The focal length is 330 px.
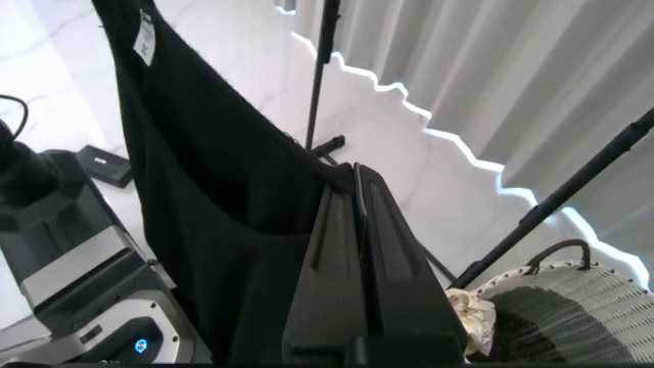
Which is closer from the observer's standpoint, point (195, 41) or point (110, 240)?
point (110, 240)

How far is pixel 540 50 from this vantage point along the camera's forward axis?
1.05m

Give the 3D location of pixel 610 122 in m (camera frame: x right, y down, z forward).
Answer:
(0.865, -0.182, 0.981)

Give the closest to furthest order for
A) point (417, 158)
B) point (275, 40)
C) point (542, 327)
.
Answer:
point (542, 327) < point (417, 158) < point (275, 40)

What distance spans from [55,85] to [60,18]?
51.5 centimetres

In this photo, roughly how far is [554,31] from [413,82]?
0.62 meters

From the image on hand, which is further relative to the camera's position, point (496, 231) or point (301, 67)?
point (301, 67)

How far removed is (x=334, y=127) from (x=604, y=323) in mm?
1115

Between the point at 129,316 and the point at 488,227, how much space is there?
1219 millimetres

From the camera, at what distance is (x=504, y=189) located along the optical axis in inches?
54.47

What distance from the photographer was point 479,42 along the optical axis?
1175mm

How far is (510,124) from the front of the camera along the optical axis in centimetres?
121.3

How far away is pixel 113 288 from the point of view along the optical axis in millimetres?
497

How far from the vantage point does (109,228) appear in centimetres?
52.5

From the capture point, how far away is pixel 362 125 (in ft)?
4.97

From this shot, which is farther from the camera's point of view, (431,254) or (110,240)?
(431,254)

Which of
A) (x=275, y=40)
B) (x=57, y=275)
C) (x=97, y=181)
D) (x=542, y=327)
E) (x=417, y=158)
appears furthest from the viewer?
(x=275, y=40)

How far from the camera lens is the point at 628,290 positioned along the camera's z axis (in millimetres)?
689

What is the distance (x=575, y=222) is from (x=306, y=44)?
59.30 inches

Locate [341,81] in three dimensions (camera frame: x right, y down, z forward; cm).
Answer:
(9.1, -51.4, 167.4)

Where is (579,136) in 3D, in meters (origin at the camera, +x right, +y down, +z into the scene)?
(0.830, -0.150, 1.056)

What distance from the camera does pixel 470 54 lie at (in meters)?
1.22

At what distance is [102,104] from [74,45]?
1.470ft
